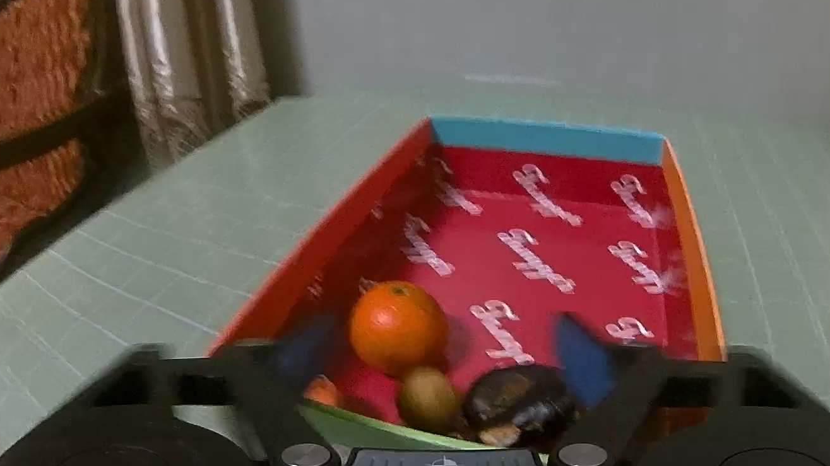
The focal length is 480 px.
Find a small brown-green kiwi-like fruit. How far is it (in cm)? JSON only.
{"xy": [430, 395], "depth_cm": 16.1}
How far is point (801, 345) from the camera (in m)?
0.19
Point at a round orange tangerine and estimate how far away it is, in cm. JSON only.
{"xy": [398, 326], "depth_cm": 18.9}
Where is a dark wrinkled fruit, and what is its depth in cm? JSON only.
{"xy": [521, 405], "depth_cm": 14.9}
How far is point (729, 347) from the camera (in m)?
0.20
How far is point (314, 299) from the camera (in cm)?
20.5
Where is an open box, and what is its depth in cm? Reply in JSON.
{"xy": [546, 250], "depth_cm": 28.1}
